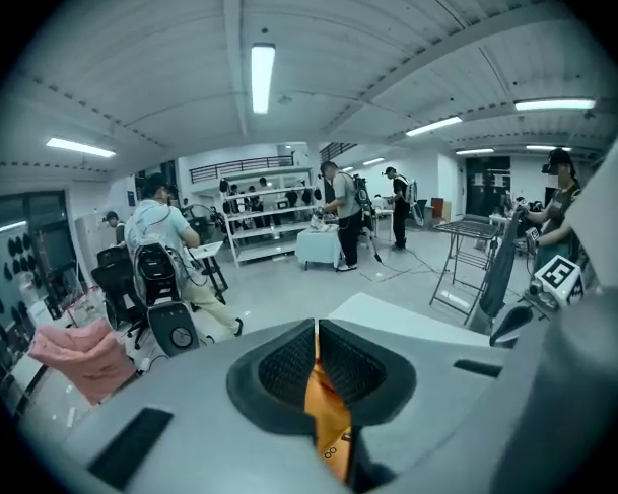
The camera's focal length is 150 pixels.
Which sits closer to the camera, the spot at (300,281) or the spot at (361,336), in this frame?
spot at (361,336)
How far is the spot at (299,125) from where the picture was taken? Use meters. Number only.
2.89
What distance is the spot at (418,302) from the camera at? Use meters. Number only.
1.47
How far is the spot at (400,139) located from the spot at (313,109)? Use meters. Number only.
2.75
